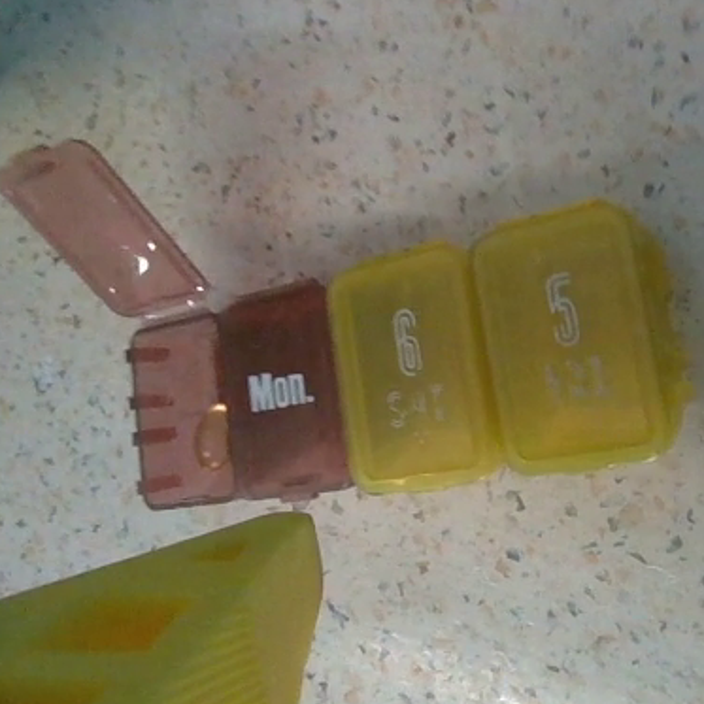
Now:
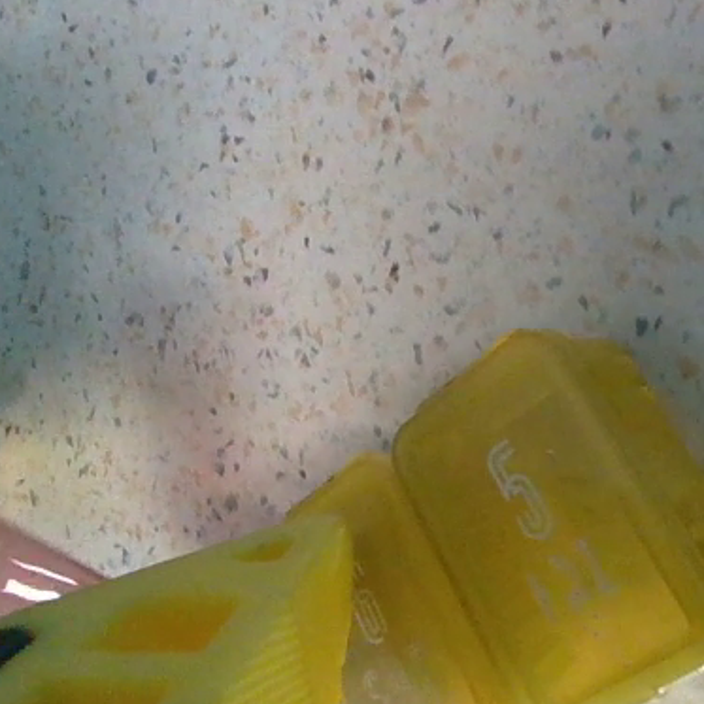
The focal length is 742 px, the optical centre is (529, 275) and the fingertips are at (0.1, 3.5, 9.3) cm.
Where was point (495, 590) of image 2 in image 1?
[516, 368]
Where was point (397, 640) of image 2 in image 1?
[426, 378]
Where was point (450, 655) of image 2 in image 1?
[464, 400]
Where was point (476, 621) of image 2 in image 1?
[493, 383]
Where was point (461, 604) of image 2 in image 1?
[486, 369]
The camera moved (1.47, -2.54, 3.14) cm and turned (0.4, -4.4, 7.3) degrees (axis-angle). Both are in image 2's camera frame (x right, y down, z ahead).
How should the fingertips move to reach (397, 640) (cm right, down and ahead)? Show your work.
Same point in image 1: (426, 378)
Lens distortion: small
With the camera's turn undone = (426, 378) rotated by (-0.4, 4.4, -7.3) degrees = (497, 391)
Disparity in y = 391 - 640 = -249 px
Pixels from centre = 391 - 275 = 116 px
Depth = (focal length * move down - pixels from centre * move ahead) / disparity = (742 * (-2.54) - 116 * 3.14) / (-249) = (-1884.68 - 364.24) / (-249) = -2248.92 / (-249) = 9.0 cm
Right of the camera = (x - centre x) * depth / focal length = (397 - 529) * 9.0 / 742 = -1.6 cm
Down from the camera = (y - centre y) * depth / focal length = (640 - 275) * 9.0 / 742 = 4.4 cm
Offset = (right, down, depth) - fingertips = (-1.6, 4.4, 9.0) - (0.1, 3.5, 9.3) = (-1.7, 0.9, -0.3) cm
Is that point where the fingertips would close? yes
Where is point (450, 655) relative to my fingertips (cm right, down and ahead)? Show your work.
Same point in image 1: (464, 400)
Lens distortion: small
With the camera's turn undone = (464, 400) rotated by (-0.4, 4.4, -7.3) degrees = (538, 409)
Disparity in y = 409 - 655 = -246 px
Pixels from centre = 409 - 275 = 134 px
Depth = (focal length * move down - pixels from centre * move ahead) / disparity = (742 * (-2.54) - 134 * 3.14) / (-246) = (-1884.68 - 420.76) / (-246) = -2305.44 / (-246) = 9.4 cm
Right of the camera = (x - centre x) * depth / focal length = (450 - 529) * 9.4 / 742 = -1.0 cm
Down from the camera = (y - centre y) * depth / focal length = (655 - 275) * 9.4 / 742 = 4.8 cm
Offset = (right, down, depth) - fingertips = (-1.0, 4.8, 9.4) - (0.1, 3.5, 9.3) = (-1.1, 1.3, 0.1) cm
Is that point where the fingertips would close? maybe
